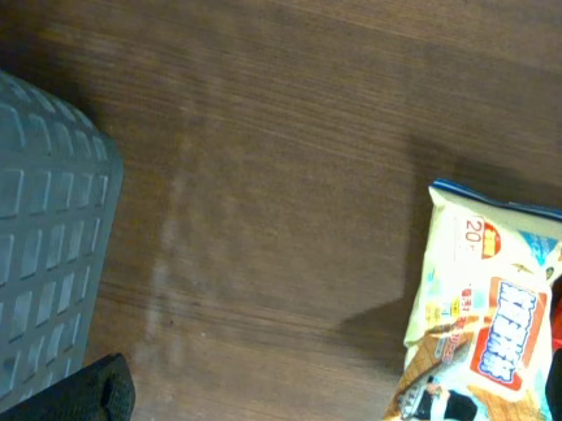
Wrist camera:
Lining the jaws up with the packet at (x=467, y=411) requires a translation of 9.3 centimetres right and 19.0 centimetres down.
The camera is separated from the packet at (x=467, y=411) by 31.3 centimetres.
